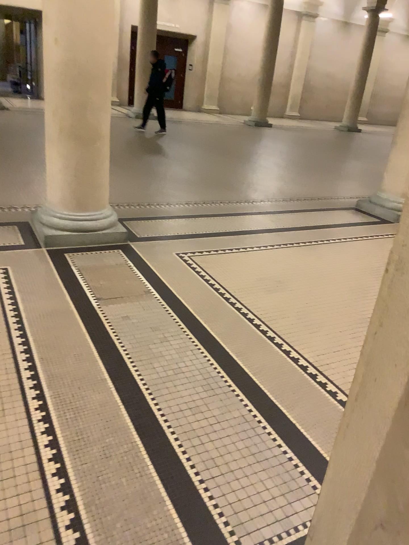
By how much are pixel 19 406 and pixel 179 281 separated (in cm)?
167

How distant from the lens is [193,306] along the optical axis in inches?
124

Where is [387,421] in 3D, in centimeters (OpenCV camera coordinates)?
(29, 24, 71)

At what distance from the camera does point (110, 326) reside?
2791 mm

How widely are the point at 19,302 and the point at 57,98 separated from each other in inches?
66.5

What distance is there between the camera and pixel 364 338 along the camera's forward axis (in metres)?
0.93

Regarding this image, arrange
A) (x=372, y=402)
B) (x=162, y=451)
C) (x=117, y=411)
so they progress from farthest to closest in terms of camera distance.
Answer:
1. (x=117, y=411)
2. (x=162, y=451)
3. (x=372, y=402)

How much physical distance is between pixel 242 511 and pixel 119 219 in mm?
3371

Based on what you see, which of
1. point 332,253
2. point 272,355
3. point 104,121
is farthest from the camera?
point 332,253

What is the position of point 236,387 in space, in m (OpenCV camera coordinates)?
(0.17, 0.63, 2.38)

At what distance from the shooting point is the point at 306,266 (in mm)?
4051

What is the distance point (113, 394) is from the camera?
2.22 meters

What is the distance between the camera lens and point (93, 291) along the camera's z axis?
3.17 meters

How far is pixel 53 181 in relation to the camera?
3893 mm

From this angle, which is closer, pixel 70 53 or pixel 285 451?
pixel 285 451

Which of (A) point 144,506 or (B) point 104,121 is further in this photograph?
(B) point 104,121

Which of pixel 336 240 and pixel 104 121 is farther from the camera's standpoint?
pixel 336 240

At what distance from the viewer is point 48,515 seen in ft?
5.24

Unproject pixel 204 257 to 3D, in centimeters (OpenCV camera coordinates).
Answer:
(1, -8, 401)

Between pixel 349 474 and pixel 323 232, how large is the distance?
13.7ft

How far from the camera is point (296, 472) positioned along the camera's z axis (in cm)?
189

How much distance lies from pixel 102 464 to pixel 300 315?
1.81m

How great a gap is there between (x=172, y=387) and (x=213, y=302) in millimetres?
1010
